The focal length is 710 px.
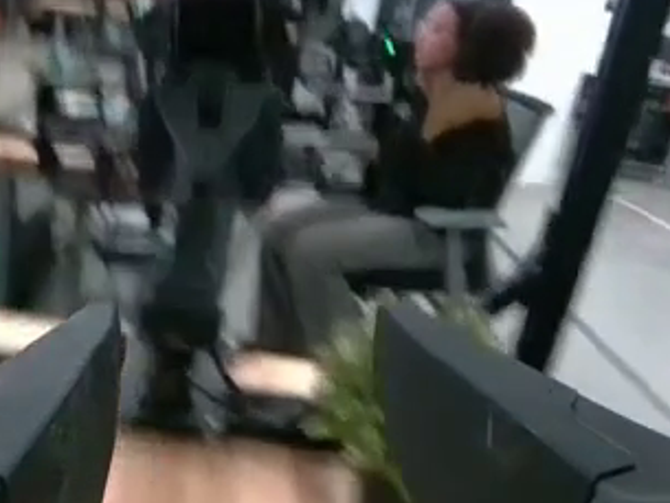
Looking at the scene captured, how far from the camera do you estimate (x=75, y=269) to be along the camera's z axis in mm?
2732

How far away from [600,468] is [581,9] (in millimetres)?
5600

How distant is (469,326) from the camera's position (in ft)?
2.083

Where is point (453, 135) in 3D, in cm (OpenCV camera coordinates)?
(31.6, -32.3, 204.1)

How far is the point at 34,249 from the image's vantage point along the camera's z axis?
218.3cm

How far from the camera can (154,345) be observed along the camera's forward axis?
72.9 cm

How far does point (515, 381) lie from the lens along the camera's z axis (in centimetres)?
8.4

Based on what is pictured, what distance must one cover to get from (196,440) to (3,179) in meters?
1.307

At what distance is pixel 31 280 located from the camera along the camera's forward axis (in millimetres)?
2223

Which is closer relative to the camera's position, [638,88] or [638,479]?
[638,479]

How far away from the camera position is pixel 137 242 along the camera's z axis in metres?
2.834

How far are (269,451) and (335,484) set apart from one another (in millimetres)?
75

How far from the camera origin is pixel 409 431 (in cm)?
9.6

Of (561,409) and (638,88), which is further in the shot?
(638,88)

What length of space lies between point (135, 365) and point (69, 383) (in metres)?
0.746

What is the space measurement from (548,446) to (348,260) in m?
1.833

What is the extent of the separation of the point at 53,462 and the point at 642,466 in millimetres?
52

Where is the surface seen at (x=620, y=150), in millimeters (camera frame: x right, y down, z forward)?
(253, -93, 698)

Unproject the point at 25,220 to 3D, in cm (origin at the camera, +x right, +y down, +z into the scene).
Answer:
(-92.3, -9.0, 200.4)

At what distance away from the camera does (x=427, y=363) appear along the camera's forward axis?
90mm
